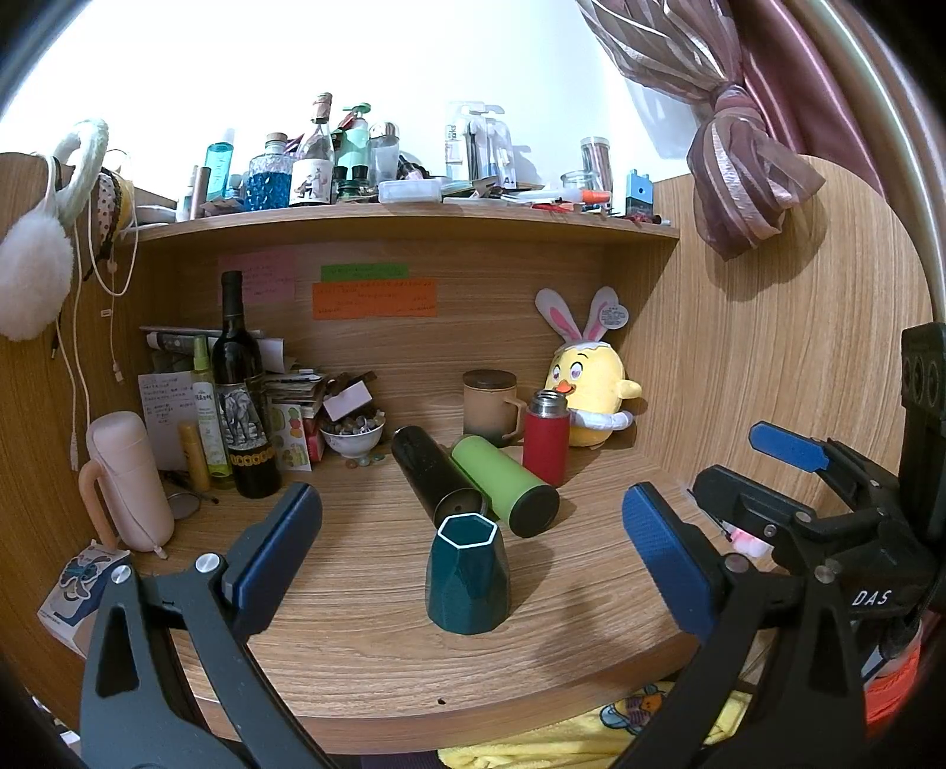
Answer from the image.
The wine bottle @ 242,403 sits, compared with the plush chick @ 587,385, to the left in the photo.
Sliding the dark teal faceted cup @ 466,580 over to the small bowl @ 353,442 would move it in the image in this vertical direction: up.
Vertical direction of the dark teal faceted cup @ 466,580 from the wine bottle @ 242,403 in the frame: down
The horizontal direction the black flask @ 434,473 must move in the image to reach the wine bottle @ 242,403 is left.
